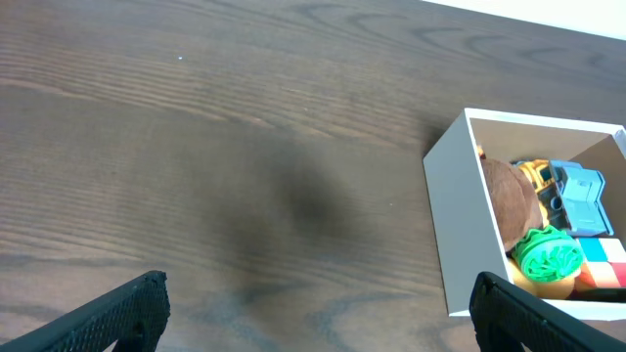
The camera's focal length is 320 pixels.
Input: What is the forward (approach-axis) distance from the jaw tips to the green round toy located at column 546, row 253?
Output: Looking down the gripper's axis, the fingertips are behind the green round toy located at column 546, row 253 by 0.149 metres.
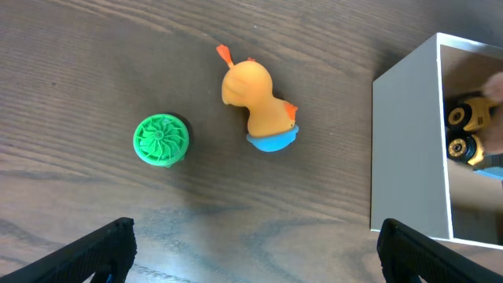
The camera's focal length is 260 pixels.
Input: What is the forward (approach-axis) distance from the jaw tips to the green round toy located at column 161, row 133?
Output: Looking down the gripper's axis, the fingertips are behind the green round toy located at column 161, row 133 by 0.152 metres.
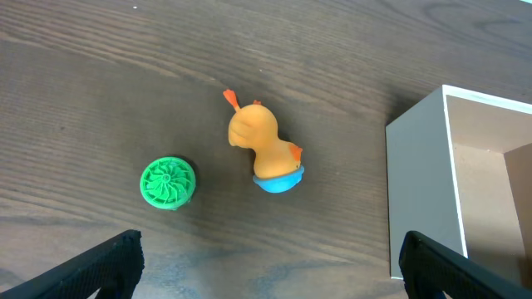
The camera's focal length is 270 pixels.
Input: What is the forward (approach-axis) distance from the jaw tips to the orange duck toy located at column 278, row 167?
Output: Looking down the gripper's axis, the fingertips are behind the orange duck toy located at column 278, row 167 by 0.161 metres.
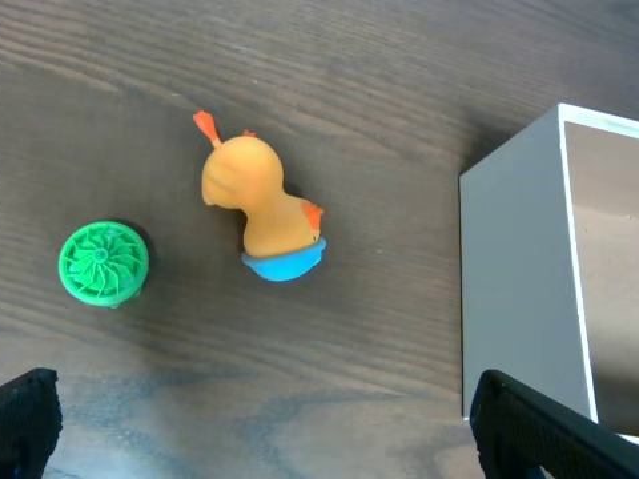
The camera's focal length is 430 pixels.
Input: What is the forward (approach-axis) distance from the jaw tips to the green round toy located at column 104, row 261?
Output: Looking down the gripper's axis, the fingertips are behind the green round toy located at column 104, row 261 by 0.151 metres.
